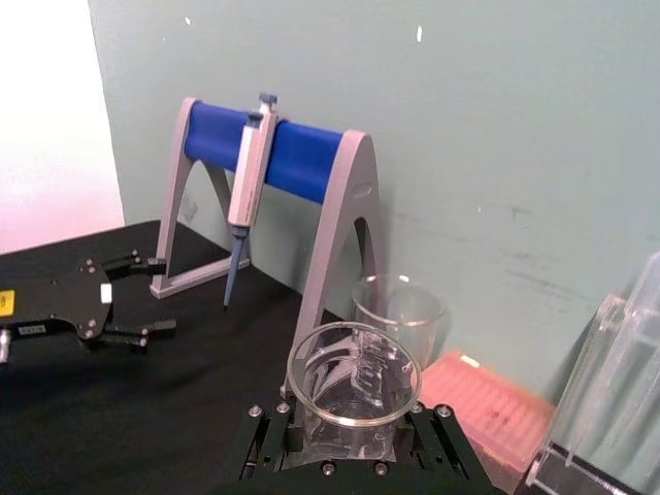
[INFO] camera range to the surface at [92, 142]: 96.9 cm
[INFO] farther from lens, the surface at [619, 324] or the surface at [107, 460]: The surface at [107, 460]
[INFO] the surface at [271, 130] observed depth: 41.4 cm
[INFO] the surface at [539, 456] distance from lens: 36.8 cm
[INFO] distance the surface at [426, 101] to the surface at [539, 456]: 35.1 cm
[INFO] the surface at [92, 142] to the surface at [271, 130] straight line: 76.5 cm
